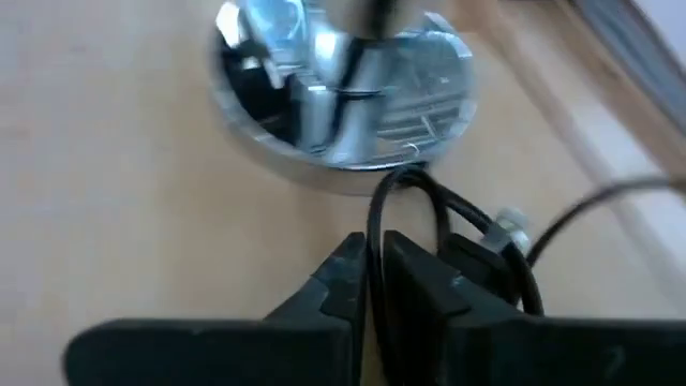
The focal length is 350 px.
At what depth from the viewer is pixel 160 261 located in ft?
0.336

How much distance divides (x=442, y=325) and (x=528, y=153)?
10.9 centimetres

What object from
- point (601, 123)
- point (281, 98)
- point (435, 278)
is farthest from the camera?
point (601, 123)

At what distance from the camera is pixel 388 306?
0.100 m

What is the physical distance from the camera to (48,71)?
12.7 centimetres

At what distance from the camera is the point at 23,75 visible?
12.4 centimetres

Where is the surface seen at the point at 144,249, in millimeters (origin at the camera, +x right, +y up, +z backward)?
(-59, -17, -104)

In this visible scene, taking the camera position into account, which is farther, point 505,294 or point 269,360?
point 505,294

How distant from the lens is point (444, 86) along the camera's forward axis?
5.16 inches

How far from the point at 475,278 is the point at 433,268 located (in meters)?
0.037

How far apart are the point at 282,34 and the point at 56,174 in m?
0.086

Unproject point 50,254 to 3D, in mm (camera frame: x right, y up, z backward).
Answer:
(-84, -18, -99)

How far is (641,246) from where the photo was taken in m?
0.131

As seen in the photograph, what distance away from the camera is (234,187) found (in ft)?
0.386

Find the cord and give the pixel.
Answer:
[438, 197]

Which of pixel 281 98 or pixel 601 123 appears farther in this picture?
pixel 601 123

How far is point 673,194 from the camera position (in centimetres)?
14.4
